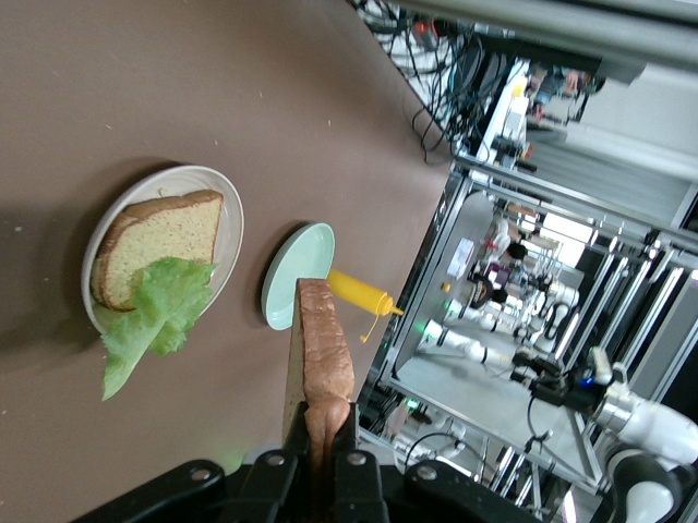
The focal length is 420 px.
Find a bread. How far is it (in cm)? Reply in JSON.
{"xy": [151, 231], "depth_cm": 39.3}
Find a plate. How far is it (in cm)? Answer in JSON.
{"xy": [303, 256], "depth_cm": 75.7}
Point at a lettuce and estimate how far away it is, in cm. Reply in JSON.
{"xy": [170, 291], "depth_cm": 42.7}
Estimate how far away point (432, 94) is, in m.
1.048
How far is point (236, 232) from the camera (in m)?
0.518
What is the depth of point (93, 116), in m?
0.330
